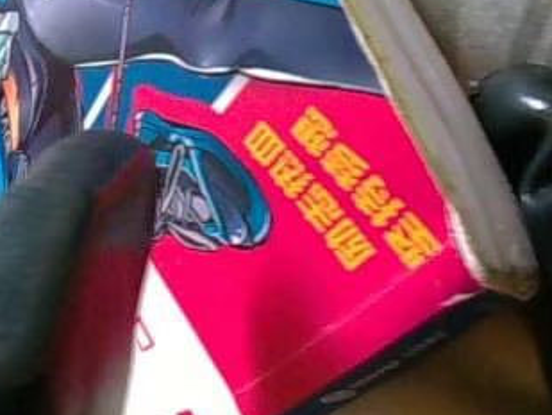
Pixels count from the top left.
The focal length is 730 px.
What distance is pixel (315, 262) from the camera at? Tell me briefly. It's 99 millimeters away.
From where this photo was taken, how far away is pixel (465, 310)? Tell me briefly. Approximately 80 millimeters.
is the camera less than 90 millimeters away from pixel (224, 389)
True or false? false
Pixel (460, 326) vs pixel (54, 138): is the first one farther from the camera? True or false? false
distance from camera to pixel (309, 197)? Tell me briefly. It's 100 millimeters away.
